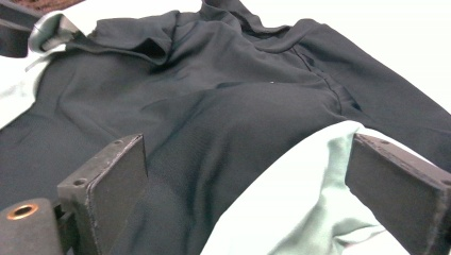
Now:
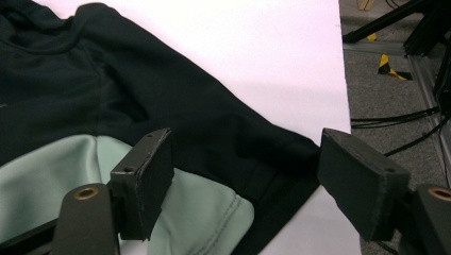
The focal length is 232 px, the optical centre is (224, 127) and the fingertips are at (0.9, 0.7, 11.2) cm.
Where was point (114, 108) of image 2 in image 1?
[355, 108]
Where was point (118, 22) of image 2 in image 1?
[336, 38]
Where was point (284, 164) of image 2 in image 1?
out of view
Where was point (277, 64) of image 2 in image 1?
out of view
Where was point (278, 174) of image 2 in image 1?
out of view
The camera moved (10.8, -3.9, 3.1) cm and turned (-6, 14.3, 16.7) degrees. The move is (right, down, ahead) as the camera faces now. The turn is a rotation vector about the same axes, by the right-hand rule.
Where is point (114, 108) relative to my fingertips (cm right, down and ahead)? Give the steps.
Match in image 1: (355, 108)
Lens distortion: small
With the camera's turn undone = (355, 108) rotated by (6, -14.3, -16.7) degrees = (276, 60)
Shift in x = 276 - 114 = 162 px
Pixels from centre = 276 - 224 = 52 px
Depth = (focal length * move right - pixels from centre * move ahead) / shift = (232 * 10.8 - 52 * 3.1) / 162 = (2505.6 - 161.2) / 162 = 2344.4 / 162 = 14.5 cm
Right of the camera = (x - centre x) * depth / focal length = (114 - 224) * 14.5 / 232 = -6.9 cm
Down from the camera = (y - centre y) * depth / focal length = (108 - 127) * 14.5 / 232 = -1.2 cm
From the fingertips = (right, down, depth) - fingertips = (-6.9, -1.2, 14.5) - (0.9, 0.7, 11.2) = (-7.8, -1.9, 3.3) cm
Between the fingers? no
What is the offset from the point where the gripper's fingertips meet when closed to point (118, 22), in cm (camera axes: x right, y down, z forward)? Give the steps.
Match in image 1: (336, 38)
Lens distortion: small
With the camera's turn undone = (336, 38) rotated by (6, -14.3, -16.7) degrees = (243, -4)
Shift in x = 243 - 118 = 125 px
Pixels from centre = 243 - 224 = 19 px
Depth = (focal length * move right - pixels from centre * move ahead) / shift = (232 * 10.8 - 19 * 3.1) / 125 = (2505.6 - 58.9) / 125 = 2446.7 / 125 = 19.6 cm
Right of the camera = (x - centre x) * depth / focal length = (118 - 224) * 19.6 / 232 = -9.0 cm
Down from the camera = (y - centre y) * depth / focal length = (22 - 127) * 19.6 / 232 = -8.9 cm
From the fingertips = (right, down, depth) - fingertips = (-9.0, -8.9, 19.6) - (0.9, 0.7, 11.2) = (-9.9, -9.6, 8.4) cm
Between the fingers? no
